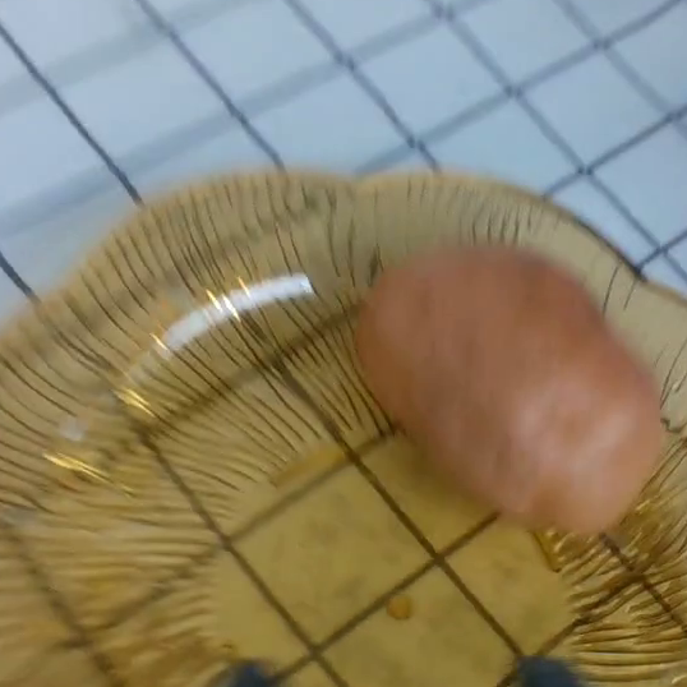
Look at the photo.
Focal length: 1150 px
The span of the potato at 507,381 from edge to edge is 6.2 cm.
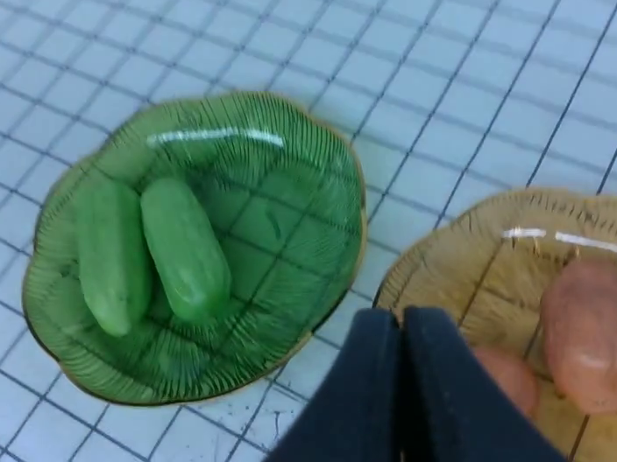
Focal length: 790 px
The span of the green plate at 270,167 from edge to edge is 24.5 cm.
